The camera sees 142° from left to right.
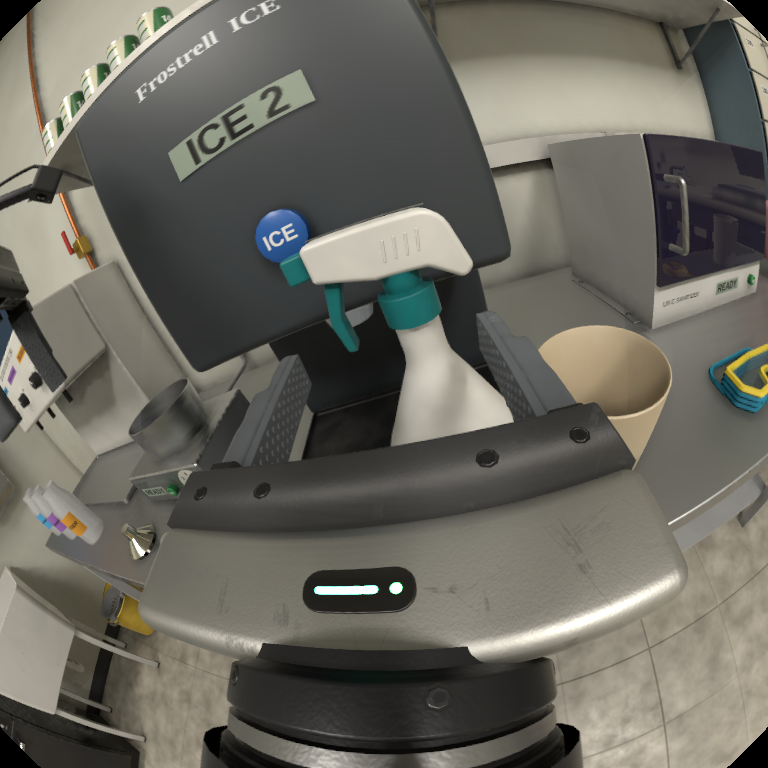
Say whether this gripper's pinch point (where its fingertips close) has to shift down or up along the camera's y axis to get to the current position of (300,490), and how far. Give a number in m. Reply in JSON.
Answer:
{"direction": "down", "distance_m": 0.040}

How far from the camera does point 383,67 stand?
13.0 cm

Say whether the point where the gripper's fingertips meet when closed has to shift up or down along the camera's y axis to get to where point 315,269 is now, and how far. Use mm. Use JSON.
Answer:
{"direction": "up", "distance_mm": 43}

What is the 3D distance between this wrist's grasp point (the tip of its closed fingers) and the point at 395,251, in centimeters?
5.0

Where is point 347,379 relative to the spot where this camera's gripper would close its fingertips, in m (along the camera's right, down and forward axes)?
(-0.058, 0.010, 0.320)

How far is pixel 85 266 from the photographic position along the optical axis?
0.594 metres

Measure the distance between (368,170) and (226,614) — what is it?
0.233m

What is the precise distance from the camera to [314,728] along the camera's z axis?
0.063ft

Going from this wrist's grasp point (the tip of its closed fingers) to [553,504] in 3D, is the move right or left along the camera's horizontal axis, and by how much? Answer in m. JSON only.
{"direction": "right", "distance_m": 0.027}

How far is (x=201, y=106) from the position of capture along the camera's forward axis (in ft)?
0.444

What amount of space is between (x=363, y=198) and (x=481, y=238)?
0.090 m

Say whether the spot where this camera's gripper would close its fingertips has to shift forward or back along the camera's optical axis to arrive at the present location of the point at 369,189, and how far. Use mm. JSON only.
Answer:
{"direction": "forward", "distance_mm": 34}

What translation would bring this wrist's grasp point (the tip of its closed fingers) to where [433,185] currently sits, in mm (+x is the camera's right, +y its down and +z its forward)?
(32, -121, 31)

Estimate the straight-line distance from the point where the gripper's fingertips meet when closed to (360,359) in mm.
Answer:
303

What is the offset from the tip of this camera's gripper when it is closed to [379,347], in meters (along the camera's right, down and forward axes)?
(-0.009, -0.035, 0.288)

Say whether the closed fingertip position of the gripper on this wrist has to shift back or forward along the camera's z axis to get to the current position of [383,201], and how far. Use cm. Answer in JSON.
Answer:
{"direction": "forward", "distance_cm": 3.9}

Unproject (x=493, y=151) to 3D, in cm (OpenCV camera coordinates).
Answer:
(22.0, -46.7, 47.5)

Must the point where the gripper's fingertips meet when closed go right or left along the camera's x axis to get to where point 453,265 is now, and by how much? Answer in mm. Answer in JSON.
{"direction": "right", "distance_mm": 33}

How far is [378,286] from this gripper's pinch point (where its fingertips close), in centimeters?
9.6

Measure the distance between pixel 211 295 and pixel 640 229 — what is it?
0.547 meters
